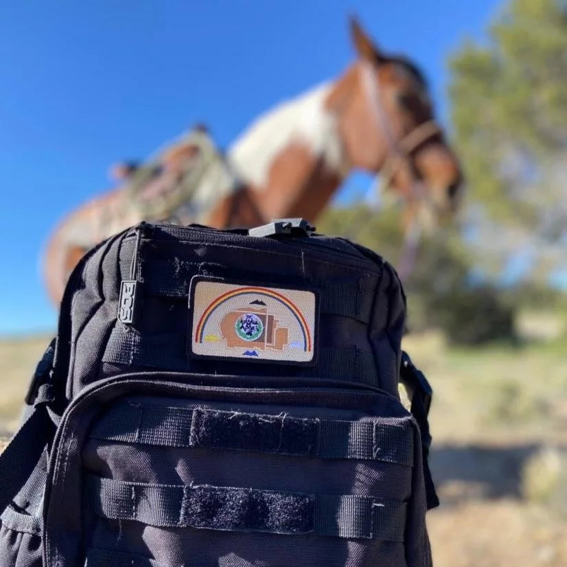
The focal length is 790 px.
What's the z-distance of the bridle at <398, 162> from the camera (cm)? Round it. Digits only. 276
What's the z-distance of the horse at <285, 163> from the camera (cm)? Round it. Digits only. 258
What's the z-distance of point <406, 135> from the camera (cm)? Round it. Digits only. 277
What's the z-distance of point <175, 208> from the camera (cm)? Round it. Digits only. 244
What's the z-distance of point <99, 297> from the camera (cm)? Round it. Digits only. 127
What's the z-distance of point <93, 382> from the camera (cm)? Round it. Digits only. 123
